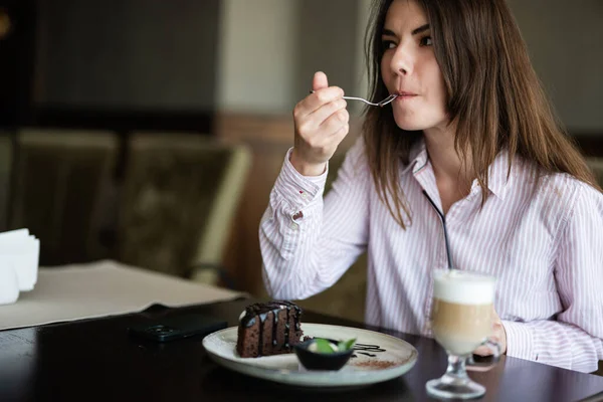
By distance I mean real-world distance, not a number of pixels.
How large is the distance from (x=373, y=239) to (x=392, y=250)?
0.06 meters

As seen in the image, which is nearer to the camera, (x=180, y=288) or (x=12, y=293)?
(x=12, y=293)

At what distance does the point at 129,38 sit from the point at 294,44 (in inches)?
44.2

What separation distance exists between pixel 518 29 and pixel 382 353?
720 millimetres

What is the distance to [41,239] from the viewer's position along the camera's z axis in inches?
104

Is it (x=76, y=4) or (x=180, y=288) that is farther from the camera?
(x=76, y=4)

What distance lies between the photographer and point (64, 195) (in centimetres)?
270

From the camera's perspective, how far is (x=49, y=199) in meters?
2.70

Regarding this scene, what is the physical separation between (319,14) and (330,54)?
297 millimetres

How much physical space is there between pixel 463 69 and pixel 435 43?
2.9 inches

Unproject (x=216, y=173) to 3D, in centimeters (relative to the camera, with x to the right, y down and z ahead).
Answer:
(-27, -9, 238)

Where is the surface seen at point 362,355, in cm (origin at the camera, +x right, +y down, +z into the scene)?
(8, 21, 103)

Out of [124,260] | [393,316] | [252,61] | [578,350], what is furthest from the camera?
[252,61]

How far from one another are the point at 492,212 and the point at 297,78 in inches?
156

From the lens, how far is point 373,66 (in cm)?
163

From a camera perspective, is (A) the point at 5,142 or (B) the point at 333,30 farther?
(B) the point at 333,30

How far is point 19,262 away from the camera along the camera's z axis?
1.35 m

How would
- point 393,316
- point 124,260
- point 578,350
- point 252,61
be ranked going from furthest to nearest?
point 252,61, point 124,260, point 393,316, point 578,350

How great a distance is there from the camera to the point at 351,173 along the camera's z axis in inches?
66.7

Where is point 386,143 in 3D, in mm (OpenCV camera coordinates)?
(183, -125, 1637)

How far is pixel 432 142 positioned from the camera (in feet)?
5.08

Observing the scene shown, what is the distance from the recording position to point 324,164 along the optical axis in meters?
1.36

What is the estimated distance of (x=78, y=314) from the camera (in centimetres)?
130
